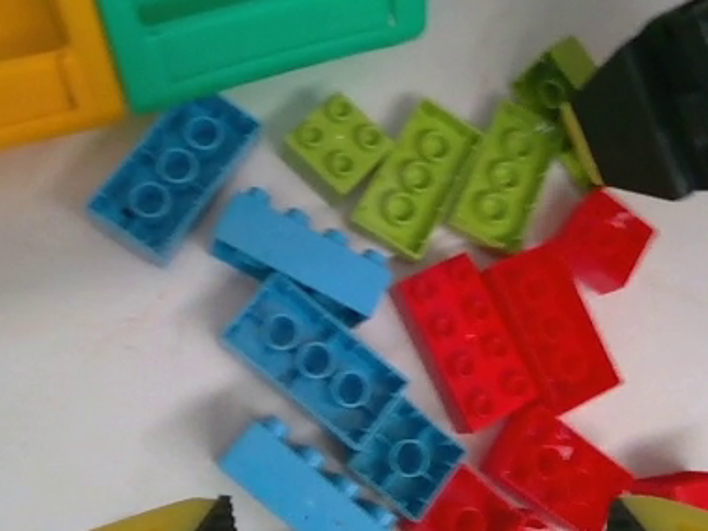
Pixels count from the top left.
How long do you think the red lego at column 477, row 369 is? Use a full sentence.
The estimated length of the red lego at column 477, row 369 is 0.063 m.

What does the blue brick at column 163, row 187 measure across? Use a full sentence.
Measured across, the blue brick at column 163, row 187 comes to 0.033 m.

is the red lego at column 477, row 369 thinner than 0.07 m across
Yep.

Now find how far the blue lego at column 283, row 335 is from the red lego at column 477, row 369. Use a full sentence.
The segment joining the red lego at column 477, row 369 and the blue lego at column 283, row 335 has a length of 0.074 m.

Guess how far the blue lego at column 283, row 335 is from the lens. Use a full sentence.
The estimated depth of the blue lego at column 283, row 335 from the camera is 0.264 m.

